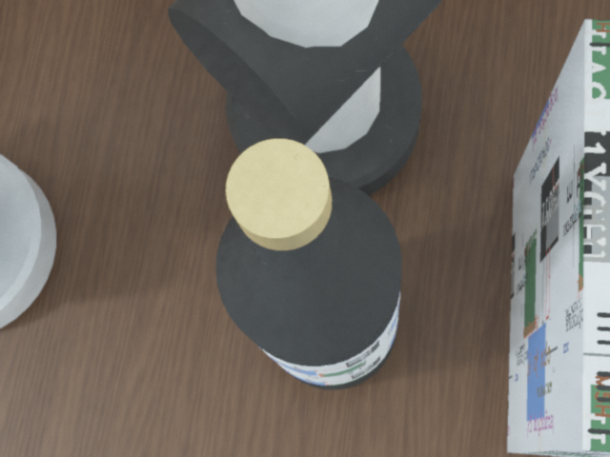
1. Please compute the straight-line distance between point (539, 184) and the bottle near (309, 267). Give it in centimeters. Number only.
19.2
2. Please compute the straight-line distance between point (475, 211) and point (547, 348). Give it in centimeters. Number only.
16.8
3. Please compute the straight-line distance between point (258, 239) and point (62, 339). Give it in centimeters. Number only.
33.4
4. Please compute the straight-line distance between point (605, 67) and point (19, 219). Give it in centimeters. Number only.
34.9
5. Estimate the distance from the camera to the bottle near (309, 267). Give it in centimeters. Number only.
32.1
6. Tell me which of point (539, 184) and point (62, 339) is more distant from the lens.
point (62, 339)
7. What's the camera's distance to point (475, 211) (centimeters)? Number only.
57.9
